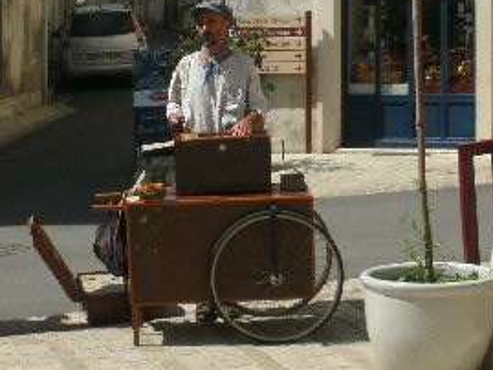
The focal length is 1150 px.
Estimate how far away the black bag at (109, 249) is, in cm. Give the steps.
Endpoints: (114, 213), (118, 277)
True span ≈ 36.2 cm
Span in the image = √((118 - 114)² + (277 - 213)²) = 64 px
Depth = focal length × true span / span in the image = 1150 × 36.2 / 64 = 650.5 cm
